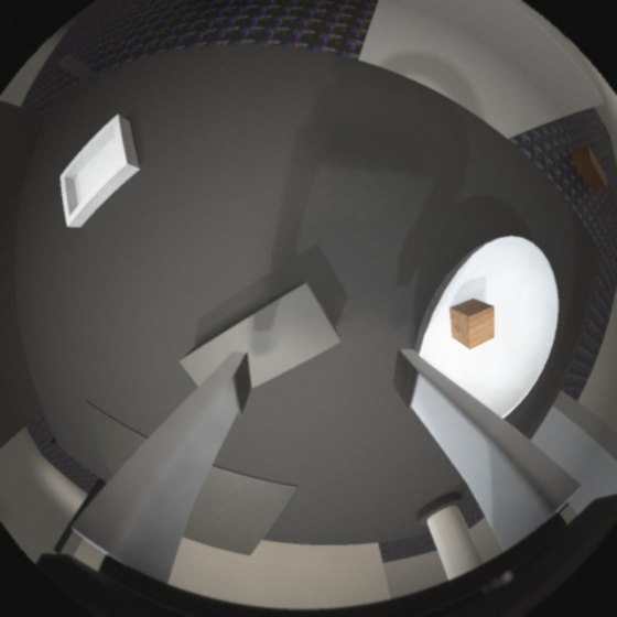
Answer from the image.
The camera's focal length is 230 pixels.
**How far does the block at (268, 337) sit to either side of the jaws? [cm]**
Approximately 3.3 centimeters left.

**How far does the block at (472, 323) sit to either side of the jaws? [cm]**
Approximately 11.3 centimeters right.

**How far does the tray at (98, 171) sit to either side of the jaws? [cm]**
Approximately 20.9 centimeters left.

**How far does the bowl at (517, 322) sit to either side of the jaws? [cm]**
Approximately 20.3 centimeters right.

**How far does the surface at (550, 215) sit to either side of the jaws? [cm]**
Approximately 27.7 centimeters right.

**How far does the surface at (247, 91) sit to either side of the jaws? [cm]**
Approximately 5.7 centimeters left.

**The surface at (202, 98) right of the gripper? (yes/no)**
no

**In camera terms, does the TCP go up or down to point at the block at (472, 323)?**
Go up.

